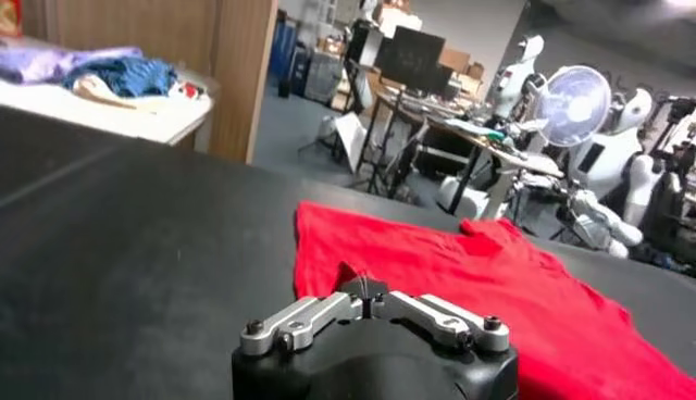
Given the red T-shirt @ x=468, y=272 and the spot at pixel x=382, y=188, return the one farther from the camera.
spot at pixel x=382, y=188
